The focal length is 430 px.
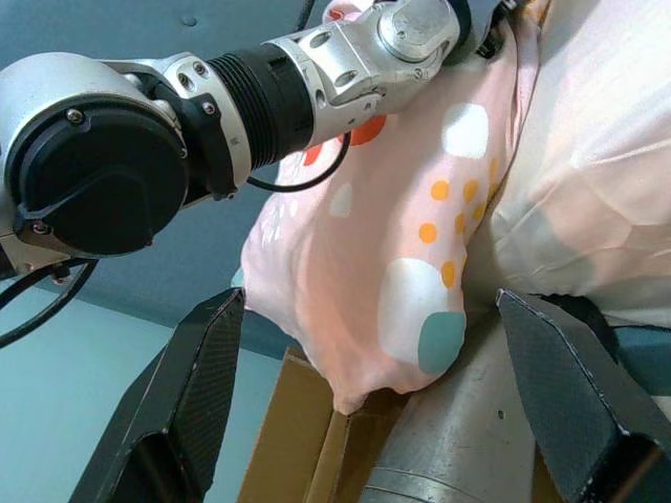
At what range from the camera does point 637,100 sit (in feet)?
0.66

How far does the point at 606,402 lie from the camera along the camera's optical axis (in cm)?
6.8

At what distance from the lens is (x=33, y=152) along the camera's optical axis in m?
0.14

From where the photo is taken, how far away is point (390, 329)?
0.861 ft

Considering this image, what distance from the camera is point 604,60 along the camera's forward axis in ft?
0.76

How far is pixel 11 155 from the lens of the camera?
0.445 feet

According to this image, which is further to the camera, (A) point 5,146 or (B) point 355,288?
(B) point 355,288

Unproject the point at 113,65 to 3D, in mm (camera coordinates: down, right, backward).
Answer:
(-76, -93, -177)

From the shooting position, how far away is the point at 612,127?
0.691ft

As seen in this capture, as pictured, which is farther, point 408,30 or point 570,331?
point 408,30

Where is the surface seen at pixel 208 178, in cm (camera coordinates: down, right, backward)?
(-3.0, -5.8, -19.3)

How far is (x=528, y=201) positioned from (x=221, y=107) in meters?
0.19

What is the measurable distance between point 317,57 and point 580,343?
187mm

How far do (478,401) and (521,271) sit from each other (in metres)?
0.10

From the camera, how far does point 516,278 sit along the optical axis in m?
0.30

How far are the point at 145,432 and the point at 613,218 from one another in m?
0.26

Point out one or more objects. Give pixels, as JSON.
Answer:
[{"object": "teal wall", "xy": [95, 347]}]

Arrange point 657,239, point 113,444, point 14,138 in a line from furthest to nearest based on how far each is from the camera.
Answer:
1. point 657,239
2. point 14,138
3. point 113,444
